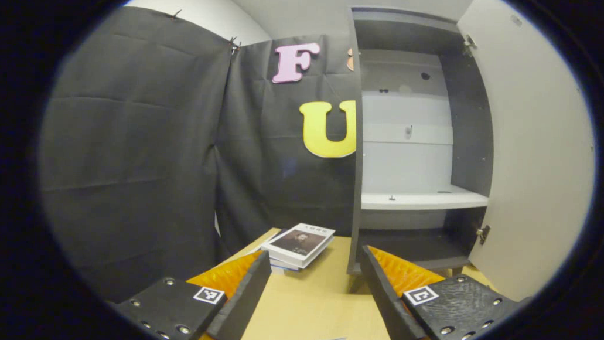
Which of the point at [170, 108] and the point at [427, 222] is at the greater distance from the camera?
the point at [170, 108]

Measure how much further back the point at [273, 61] is relative to the dark cabinet @ [416, 143]. Measure in cm. Roughly is fine. Say it as you would aloud.
forty-two centimetres

Is the point at [415, 223] or the point at [465, 147] the nearer one?
the point at [465, 147]

How much distance lies between the point at [415, 223] and the dark cabinet @ [416, 143], point to point, in cm? Roughly is fine. Say it as you would aloud.
thirty-seven centimetres

Camera-to-point at [368, 80] range, in cm? Roughly is fine. Say it as you would aloud.
sixty-seven centimetres

